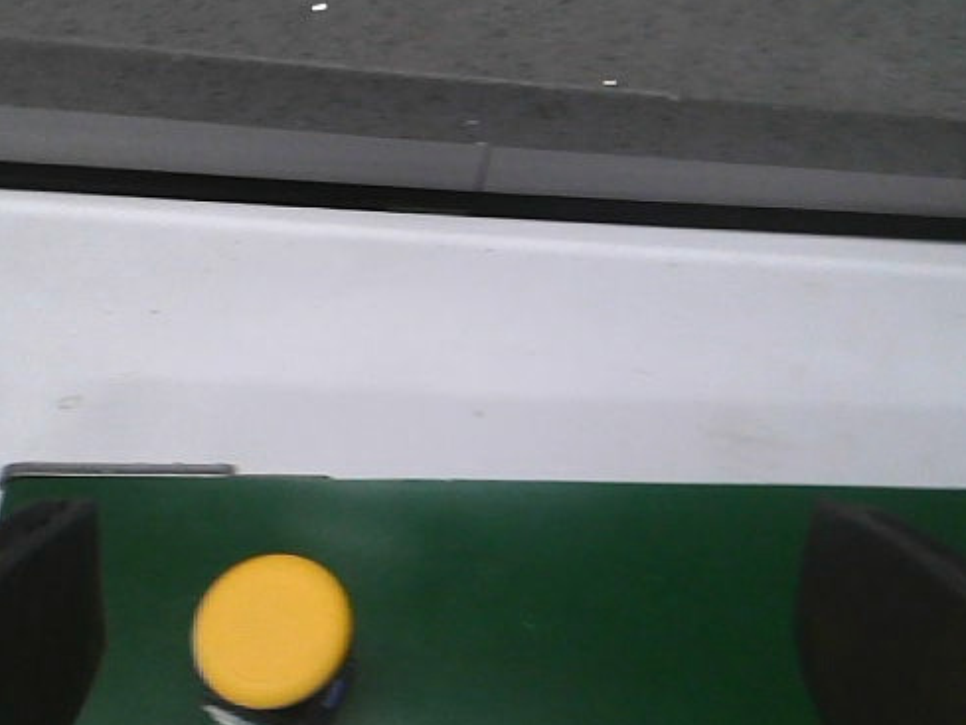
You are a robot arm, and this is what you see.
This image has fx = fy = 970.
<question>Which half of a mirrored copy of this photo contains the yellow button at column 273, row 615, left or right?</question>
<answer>right</answer>
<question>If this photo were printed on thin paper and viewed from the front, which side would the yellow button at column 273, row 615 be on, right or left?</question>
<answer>left</answer>
